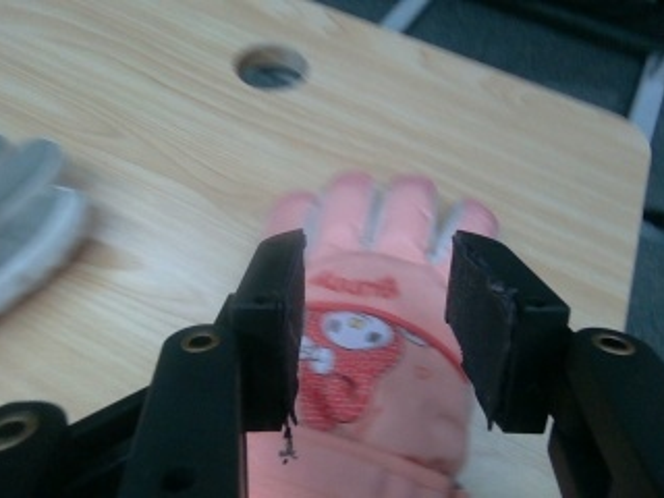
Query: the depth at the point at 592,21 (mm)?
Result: The z-distance from the camera to the point at 592,21 is 1497mm.
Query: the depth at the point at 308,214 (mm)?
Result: The z-distance from the camera to the point at 308,214 is 210mm.
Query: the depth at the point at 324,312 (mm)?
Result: The z-distance from the camera to the point at 324,312 is 170mm.
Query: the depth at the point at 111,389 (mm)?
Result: The z-distance from the camera to the point at 111,389 is 189mm.
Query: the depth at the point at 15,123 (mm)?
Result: The z-distance from the camera to the point at 15,123 is 262mm.
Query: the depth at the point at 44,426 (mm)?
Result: The z-distance from the camera to the point at 44,426 is 55mm.
